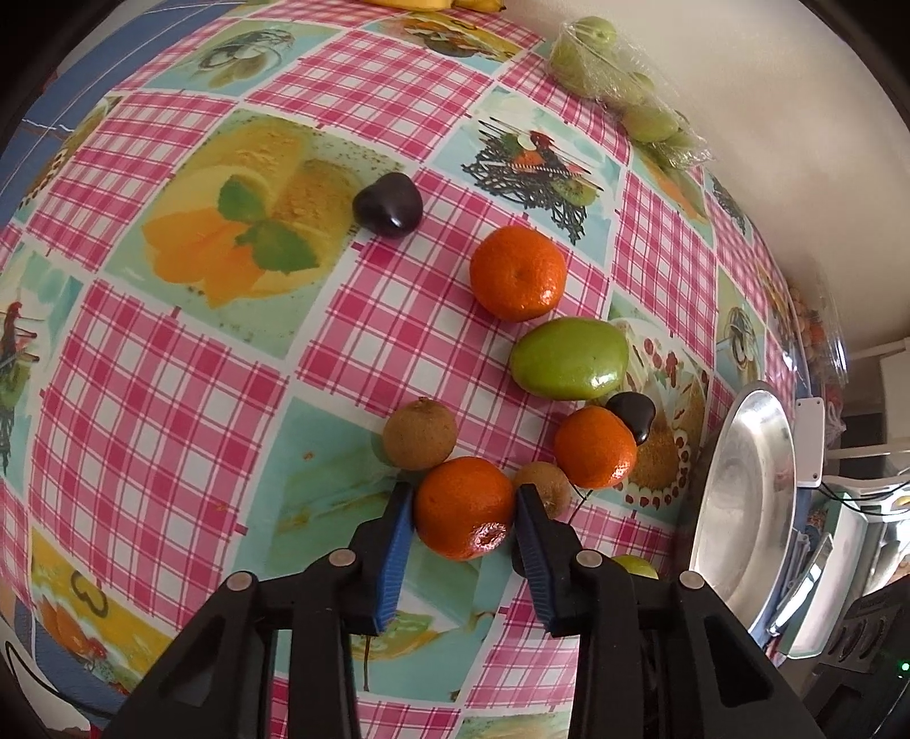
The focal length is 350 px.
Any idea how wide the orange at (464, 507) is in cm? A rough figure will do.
3

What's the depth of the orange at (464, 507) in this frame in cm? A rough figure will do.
11

